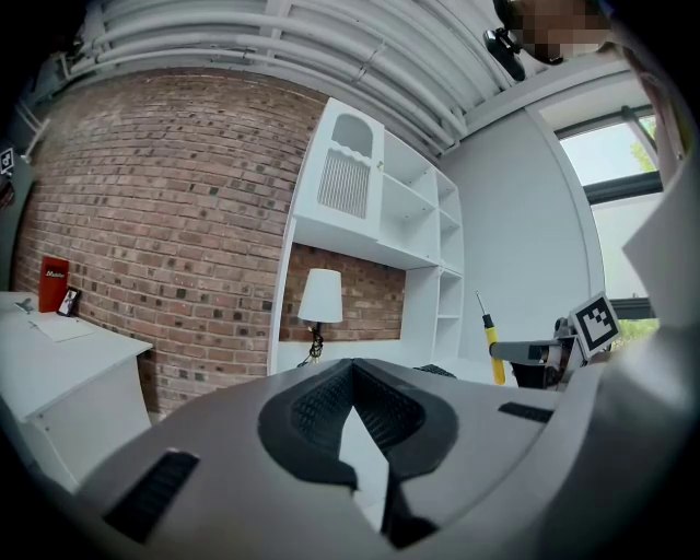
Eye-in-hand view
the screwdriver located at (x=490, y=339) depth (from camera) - 0.21 meters
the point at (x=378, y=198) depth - 0.59 meters
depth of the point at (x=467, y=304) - 1.08 meters
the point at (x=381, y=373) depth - 0.09 meters
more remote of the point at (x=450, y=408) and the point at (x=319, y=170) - the point at (x=319, y=170)
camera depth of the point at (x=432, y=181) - 0.83 meters
